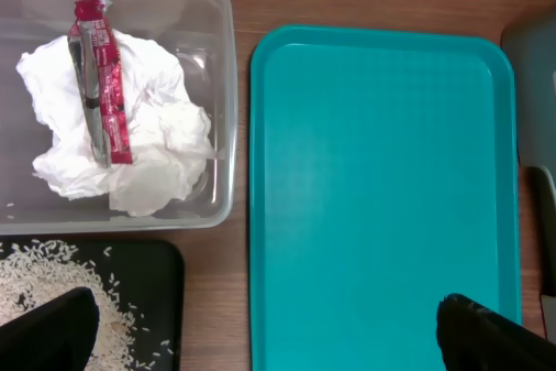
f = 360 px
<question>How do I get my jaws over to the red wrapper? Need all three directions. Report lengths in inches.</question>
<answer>left: 5.0 inches, up: 1.0 inches, forward: 8.2 inches</answer>
